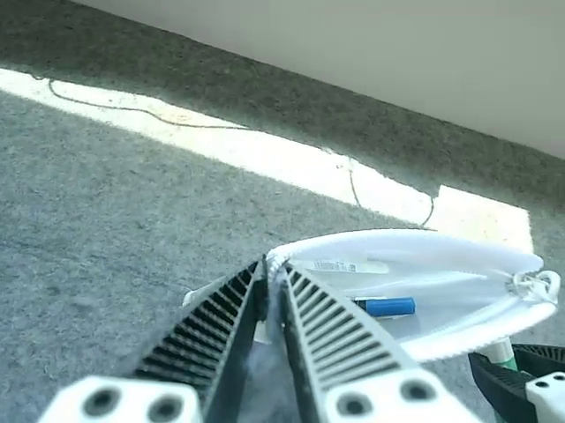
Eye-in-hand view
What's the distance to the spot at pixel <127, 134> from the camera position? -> It's roughly 37.4 centimetres from the lens.
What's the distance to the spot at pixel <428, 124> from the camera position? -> I'd say 50.7 centimetres.
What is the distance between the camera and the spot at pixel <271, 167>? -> About 40.0 centimetres.
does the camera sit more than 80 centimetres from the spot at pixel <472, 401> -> no
